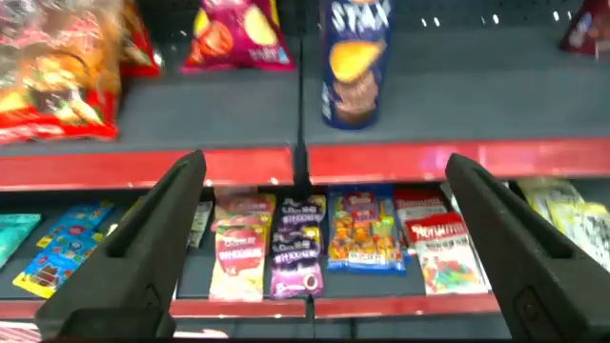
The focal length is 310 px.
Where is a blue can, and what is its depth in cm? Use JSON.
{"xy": [355, 19], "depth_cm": 25.2}
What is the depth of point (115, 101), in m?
0.386
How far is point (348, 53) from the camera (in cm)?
27.6
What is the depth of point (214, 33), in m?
0.421
